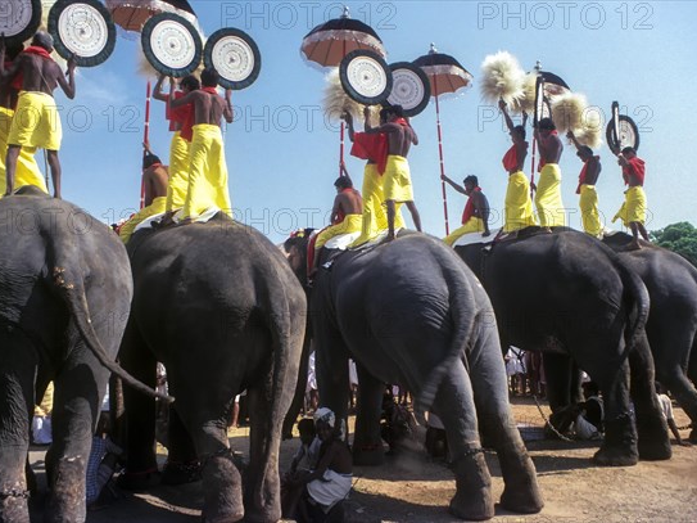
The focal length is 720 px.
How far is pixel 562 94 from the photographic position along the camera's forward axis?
13.4 m

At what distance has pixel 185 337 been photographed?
5.31 meters

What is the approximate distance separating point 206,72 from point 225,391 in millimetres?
3595

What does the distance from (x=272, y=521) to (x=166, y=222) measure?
3070 mm

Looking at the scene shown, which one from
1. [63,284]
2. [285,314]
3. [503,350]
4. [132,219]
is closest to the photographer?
[63,284]

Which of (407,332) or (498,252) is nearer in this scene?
(407,332)

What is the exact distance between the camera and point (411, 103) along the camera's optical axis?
9.53 metres

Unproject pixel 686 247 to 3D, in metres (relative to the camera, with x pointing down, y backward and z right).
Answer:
(-0.87, -44.53, 20.90)

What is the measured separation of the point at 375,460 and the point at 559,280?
9.82ft

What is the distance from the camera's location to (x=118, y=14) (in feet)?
32.6

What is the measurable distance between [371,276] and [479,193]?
4.37 m

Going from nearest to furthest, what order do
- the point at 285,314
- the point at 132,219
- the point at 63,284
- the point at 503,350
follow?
the point at 63,284 → the point at 285,314 → the point at 132,219 → the point at 503,350

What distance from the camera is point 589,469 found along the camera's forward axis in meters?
7.95

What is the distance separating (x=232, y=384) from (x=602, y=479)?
4342 millimetres

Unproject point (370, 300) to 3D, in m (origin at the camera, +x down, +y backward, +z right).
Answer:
(0.36, -6.68, 0.20)

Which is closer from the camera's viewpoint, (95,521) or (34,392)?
(34,392)

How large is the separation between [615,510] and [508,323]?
290cm

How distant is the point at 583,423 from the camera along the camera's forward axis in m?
9.85

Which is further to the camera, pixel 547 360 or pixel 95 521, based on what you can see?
pixel 547 360

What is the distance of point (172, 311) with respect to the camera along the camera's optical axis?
17.8ft

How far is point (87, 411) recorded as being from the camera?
465cm

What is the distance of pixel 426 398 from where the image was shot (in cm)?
582

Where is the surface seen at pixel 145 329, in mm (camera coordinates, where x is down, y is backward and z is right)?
(554, -5843, -1651)
